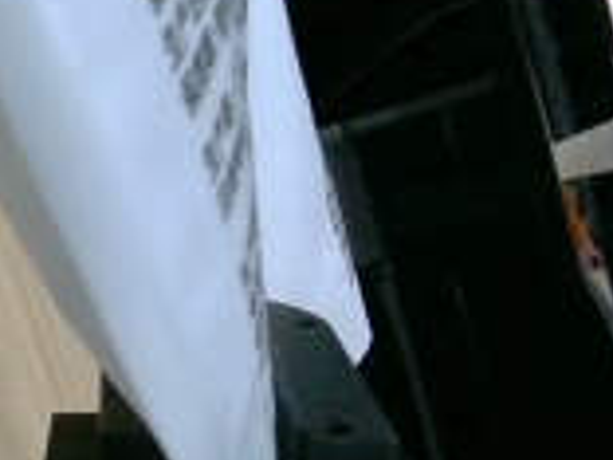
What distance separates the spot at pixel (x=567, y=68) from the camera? 75.9 inches.
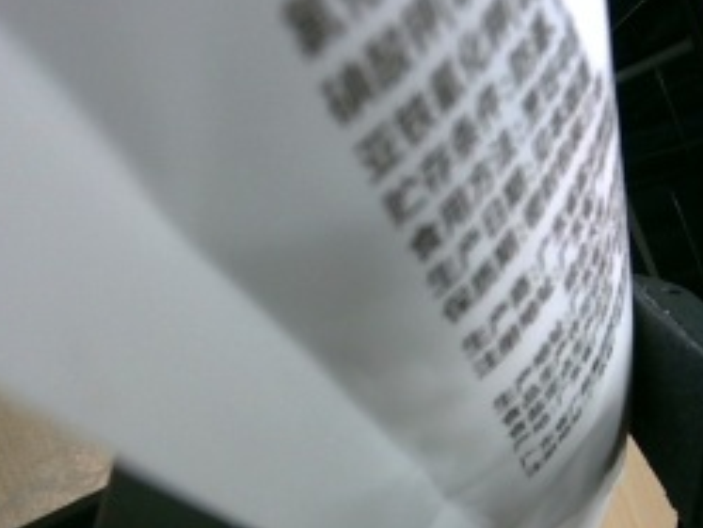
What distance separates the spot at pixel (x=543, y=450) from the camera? 2.8 inches.
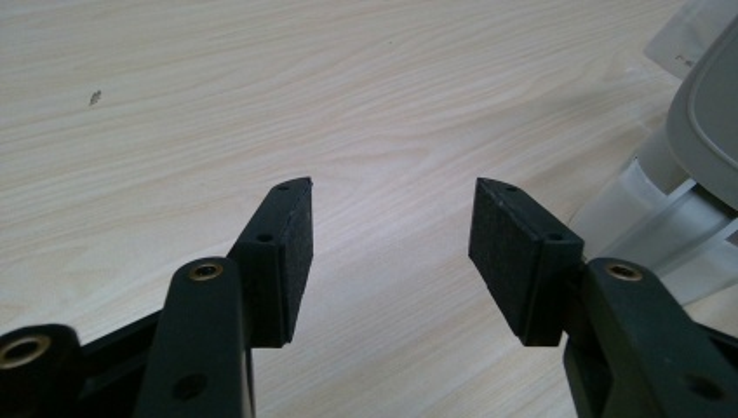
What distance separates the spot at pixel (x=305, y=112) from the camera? 10.6 inches.
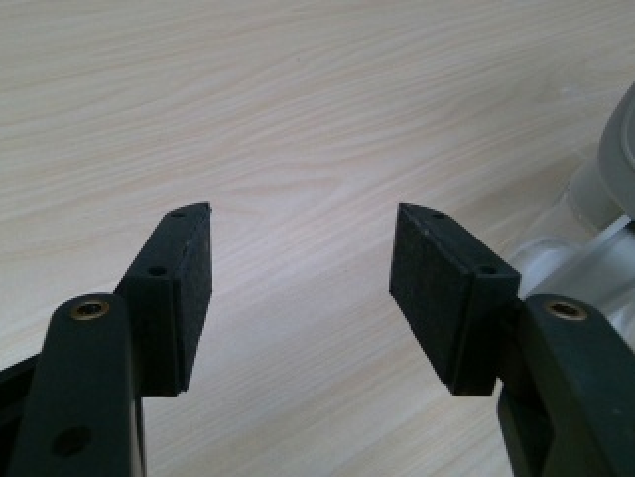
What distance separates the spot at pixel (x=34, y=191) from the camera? 8.7 inches.
